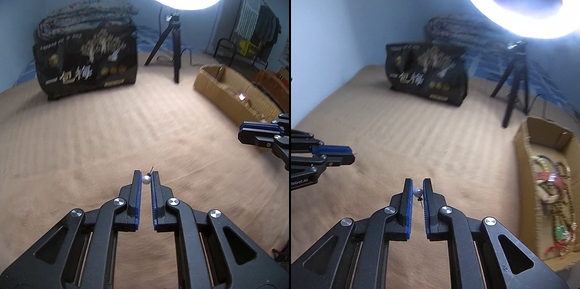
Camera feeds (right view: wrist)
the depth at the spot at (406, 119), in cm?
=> roughly 31.0 centimeters
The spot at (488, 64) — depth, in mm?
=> roughly 642 millimeters
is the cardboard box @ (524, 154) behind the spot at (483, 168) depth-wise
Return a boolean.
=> false
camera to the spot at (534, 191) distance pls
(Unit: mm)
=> roughly 141 millimeters
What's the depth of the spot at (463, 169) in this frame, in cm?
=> roughly 23.1 centimeters
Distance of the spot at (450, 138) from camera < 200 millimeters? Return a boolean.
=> false
